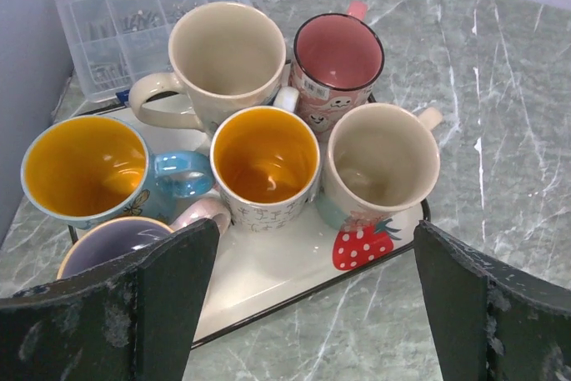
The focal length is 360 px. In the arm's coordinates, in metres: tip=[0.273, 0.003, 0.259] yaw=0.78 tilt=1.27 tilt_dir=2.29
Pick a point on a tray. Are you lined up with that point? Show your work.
Tray: pixel (263, 280)
Spot straight below the gripper: (276, 283)
Error right in the image ≈ -0.013 m
Error up in the image ≈ 0.003 m
Image right, in the arm's axes = (cos(yaw), sin(yaw)) = (cos(0.78), sin(0.78)) = (0.711, 0.703)
Image up, in the arm's axes = (-sin(yaw), cos(yaw)) = (-0.703, 0.711)
Move = error right × image right + error up × image up = -0.013 × (0.711, 0.703) + 0.003 × (-0.703, 0.711) = (-0.011, -0.007) m
Target = tip + move = (0.273, 0.003) + (-0.011, -0.007) = (0.262, -0.004) m
Length of the move = √((-0.011)² + (-0.007)²) = 0.013 m
Lined up (within 0.02 m)? 0.013 < 0.02, so yes
